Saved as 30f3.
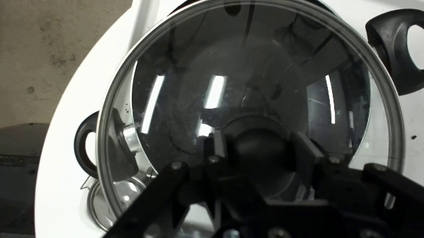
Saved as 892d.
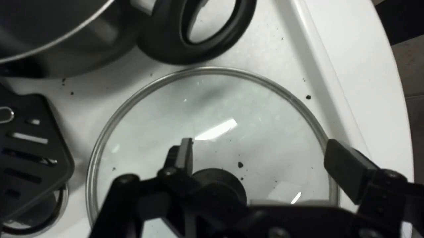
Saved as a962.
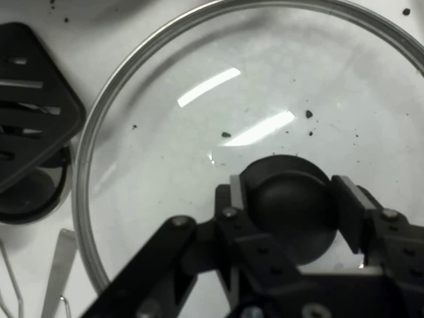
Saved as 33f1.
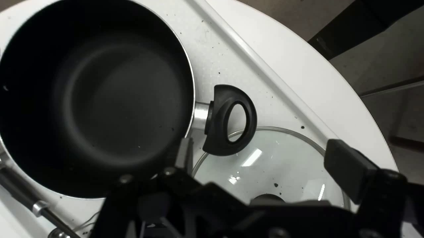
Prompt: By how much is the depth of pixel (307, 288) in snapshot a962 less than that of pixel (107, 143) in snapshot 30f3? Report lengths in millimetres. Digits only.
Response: 130

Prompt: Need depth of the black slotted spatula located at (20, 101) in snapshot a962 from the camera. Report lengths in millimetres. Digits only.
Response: 225

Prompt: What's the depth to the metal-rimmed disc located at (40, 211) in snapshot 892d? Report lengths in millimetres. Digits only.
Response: 253

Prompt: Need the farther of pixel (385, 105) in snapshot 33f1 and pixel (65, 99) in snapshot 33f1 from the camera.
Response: pixel (385, 105) in snapshot 33f1

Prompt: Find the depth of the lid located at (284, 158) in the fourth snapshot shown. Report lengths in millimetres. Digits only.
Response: 379

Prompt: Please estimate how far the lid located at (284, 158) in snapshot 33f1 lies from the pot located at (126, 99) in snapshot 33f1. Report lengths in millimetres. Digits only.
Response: 273

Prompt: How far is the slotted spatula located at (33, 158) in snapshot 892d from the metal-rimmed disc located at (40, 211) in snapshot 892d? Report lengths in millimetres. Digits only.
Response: 63

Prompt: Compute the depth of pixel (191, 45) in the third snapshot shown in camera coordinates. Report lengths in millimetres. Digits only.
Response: 239

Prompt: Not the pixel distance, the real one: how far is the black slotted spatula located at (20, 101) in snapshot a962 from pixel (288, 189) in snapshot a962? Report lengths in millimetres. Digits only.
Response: 189

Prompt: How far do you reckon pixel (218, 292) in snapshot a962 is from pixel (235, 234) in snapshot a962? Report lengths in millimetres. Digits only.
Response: 180

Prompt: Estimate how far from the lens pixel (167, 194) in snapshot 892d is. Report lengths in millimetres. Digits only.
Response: 109

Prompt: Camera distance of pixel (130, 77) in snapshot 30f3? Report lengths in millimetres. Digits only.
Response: 210

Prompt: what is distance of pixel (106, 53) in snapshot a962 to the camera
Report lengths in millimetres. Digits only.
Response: 243

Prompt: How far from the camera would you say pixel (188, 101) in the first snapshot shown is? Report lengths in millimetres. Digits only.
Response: 211

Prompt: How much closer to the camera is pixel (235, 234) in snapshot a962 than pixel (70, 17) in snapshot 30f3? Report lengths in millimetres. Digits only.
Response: 1075

